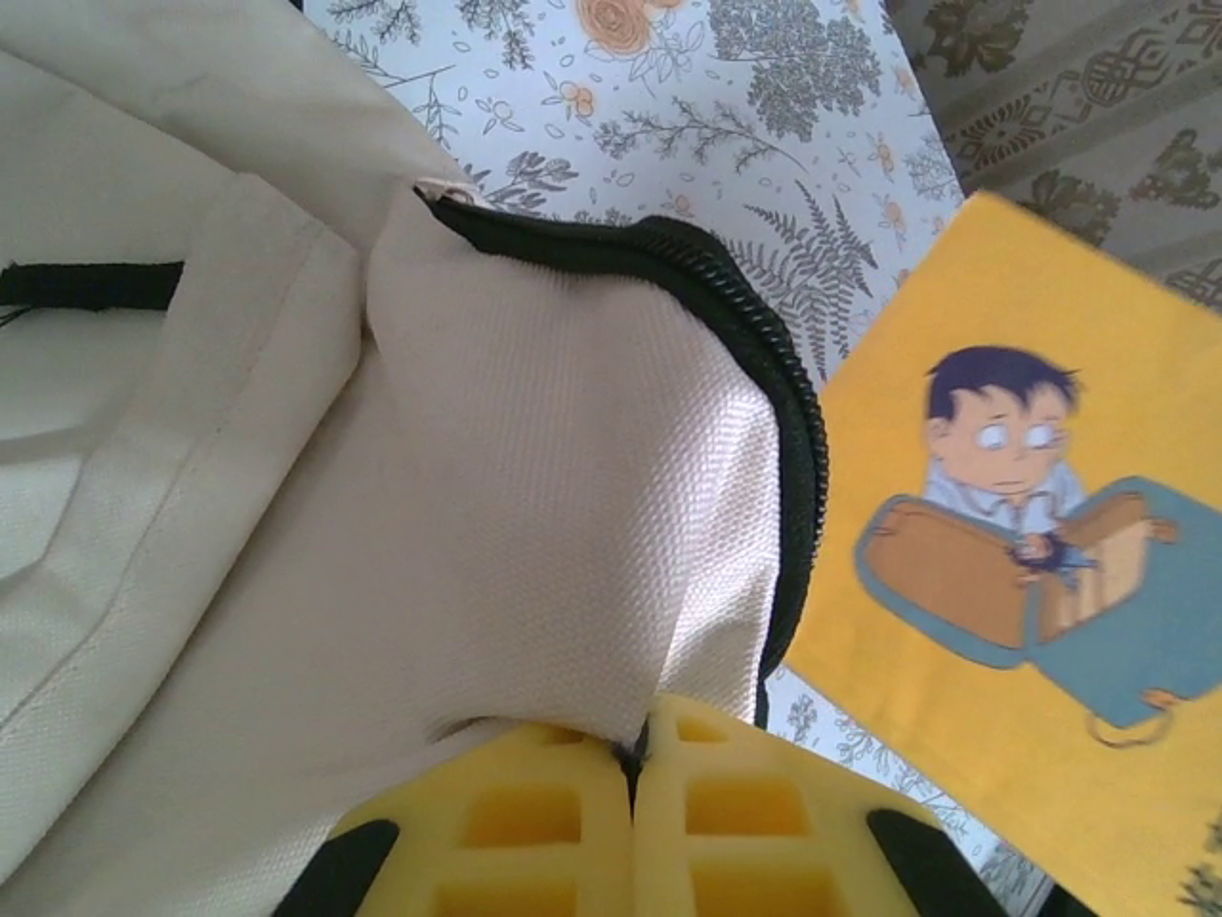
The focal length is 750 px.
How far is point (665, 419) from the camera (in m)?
0.083
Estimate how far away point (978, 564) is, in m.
0.204
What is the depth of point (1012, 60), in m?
0.468
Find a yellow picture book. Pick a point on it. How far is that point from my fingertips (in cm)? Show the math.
Where the fingertips would meet: at (631, 732), depth ≈ 9.4 cm
Yellow picture book: at (1016, 602), depth ≈ 20.0 cm
Ahead = object depth - fingertip depth = 20.0 - 9.4 = 10.6 cm
Right of the fingertips ≈ 10.6 cm
Down from the fingertips ≈ 0.4 cm
Distance = √(ahead² + right² + down²) = √(10.6² + 10.6² + 0.4²) = 15.0 cm
